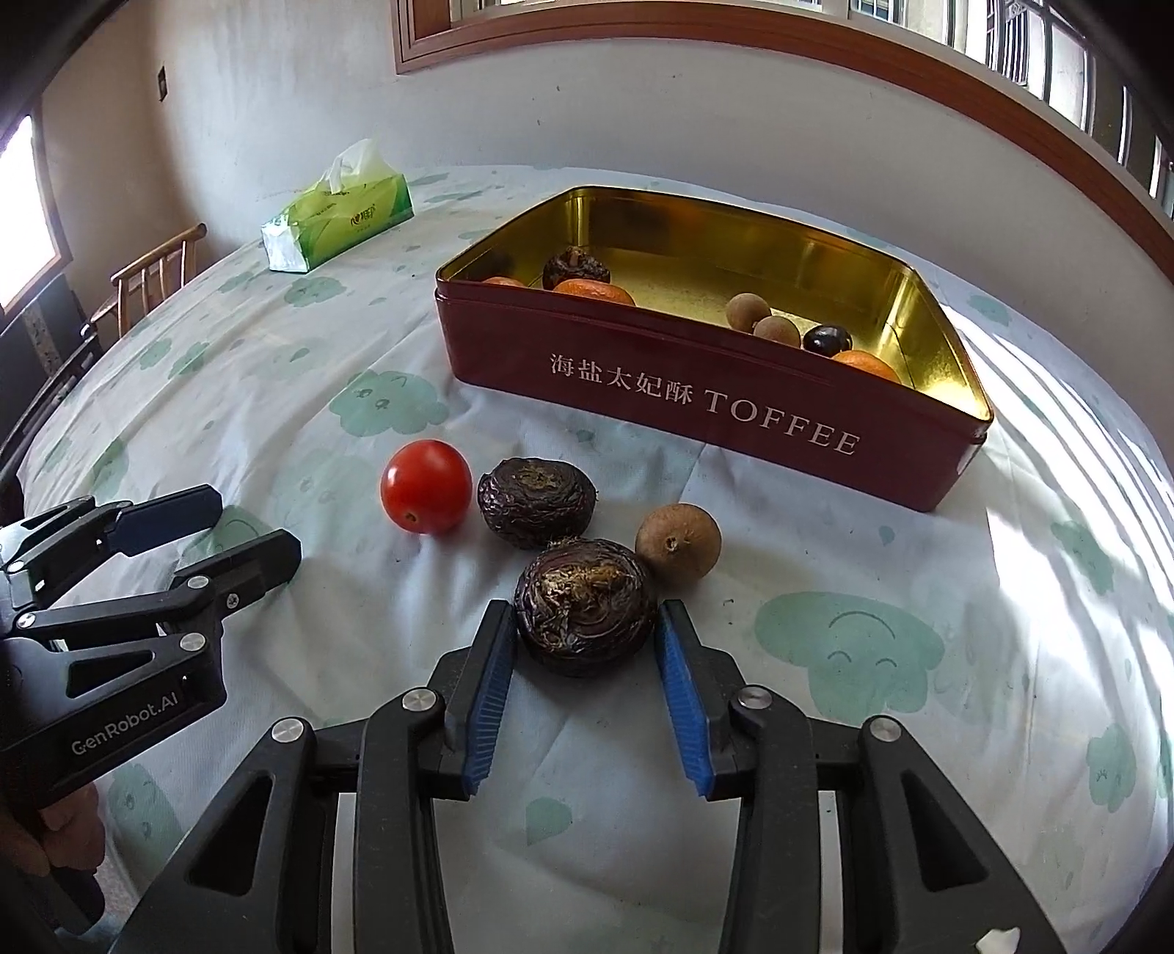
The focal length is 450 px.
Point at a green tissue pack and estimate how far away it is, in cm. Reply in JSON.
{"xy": [360, 197], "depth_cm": 31.8}
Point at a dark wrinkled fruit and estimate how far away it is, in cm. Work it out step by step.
Pixel: (585, 601)
Edge pixels: (522, 636), (646, 574)
Size in pixels = sqrt((646 - 522)**2 + (636 - 574)**2) = 139 px
Physical size ~ 3.6 cm
Depth = focal length * physical size / size in pixels = 450 * 3.6 / 139 = 11.7 cm
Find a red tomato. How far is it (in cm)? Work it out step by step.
Pixel: (425, 488)
Edge pixels: (426, 439), (426, 533)
Size in pixels = 533 - 439 = 94 px
Physical size ~ 3.0 cm
Depth = focal length * physical size / size in pixels = 450 * 3.0 / 94 = 14.4 cm
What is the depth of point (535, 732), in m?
0.109
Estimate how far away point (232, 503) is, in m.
0.155
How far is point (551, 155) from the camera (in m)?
0.590
